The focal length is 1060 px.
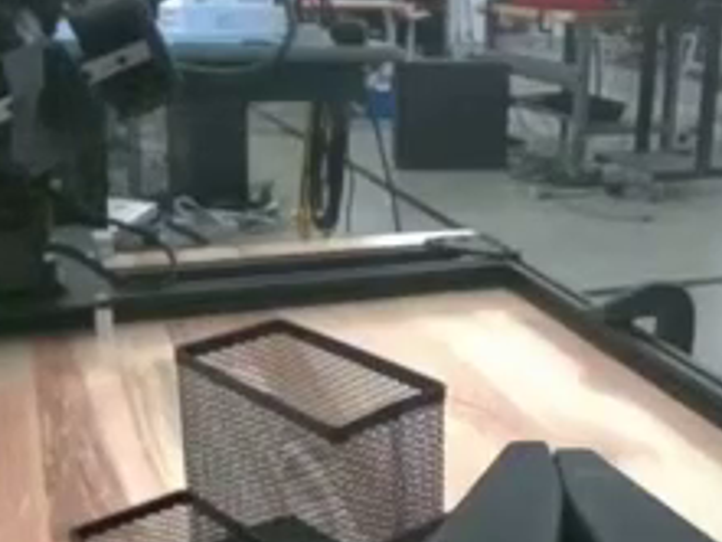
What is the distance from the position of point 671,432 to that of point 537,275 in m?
0.246

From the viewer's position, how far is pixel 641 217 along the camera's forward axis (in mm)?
4415

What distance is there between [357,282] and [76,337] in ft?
0.677

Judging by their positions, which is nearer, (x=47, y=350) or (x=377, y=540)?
(x=377, y=540)

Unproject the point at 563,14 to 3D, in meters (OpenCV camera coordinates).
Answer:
(0.964, -1.208, 4.971)

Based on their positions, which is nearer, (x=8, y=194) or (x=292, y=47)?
(x=8, y=194)

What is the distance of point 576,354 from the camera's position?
0.701 m

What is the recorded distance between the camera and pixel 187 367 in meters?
0.416

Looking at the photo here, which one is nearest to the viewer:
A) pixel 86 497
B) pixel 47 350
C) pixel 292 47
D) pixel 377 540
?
pixel 377 540

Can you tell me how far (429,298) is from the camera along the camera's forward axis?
808 millimetres

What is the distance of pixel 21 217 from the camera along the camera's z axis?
2.354ft

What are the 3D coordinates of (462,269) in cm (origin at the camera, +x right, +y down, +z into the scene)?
(8.1, -0.1, 82.9)

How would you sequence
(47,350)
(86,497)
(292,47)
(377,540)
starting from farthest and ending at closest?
(292,47)
(47,350)
(86,497)
(377,540)

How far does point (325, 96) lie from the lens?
1.269 meters

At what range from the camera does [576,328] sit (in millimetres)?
736

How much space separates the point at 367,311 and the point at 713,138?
15.516ft

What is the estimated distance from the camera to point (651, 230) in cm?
425.3

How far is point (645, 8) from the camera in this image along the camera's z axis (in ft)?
16.069

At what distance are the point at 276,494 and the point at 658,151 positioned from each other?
4.990 metres

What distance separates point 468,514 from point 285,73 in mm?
1170

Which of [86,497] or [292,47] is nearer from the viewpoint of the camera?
[86,497]

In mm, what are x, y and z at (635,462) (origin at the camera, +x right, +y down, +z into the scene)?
(146, 101, 547)

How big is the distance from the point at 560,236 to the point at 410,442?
386.3cm
